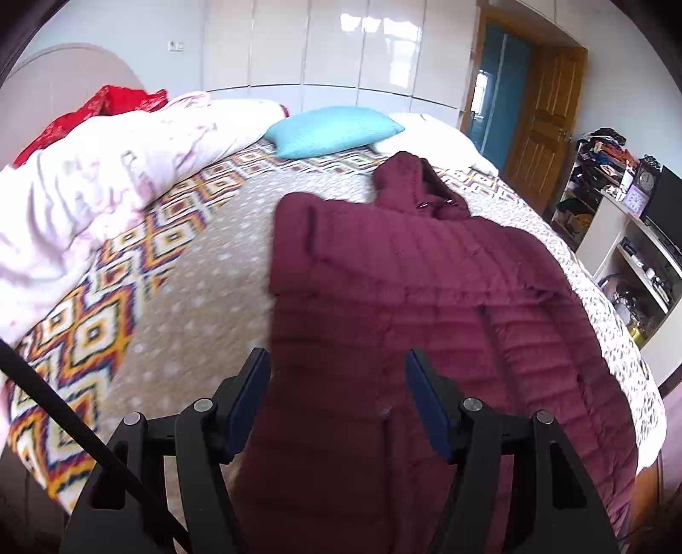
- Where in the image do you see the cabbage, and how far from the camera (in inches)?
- I can't find the cabbage in this picture.
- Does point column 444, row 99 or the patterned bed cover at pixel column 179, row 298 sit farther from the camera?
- point column 444, row 99
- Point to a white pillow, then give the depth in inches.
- column 431, row 140, 29.7 inches
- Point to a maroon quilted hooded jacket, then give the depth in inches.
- column 409, row 307, 11.5 inches
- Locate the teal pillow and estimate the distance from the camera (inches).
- column 333, row 130, 27.3 inches
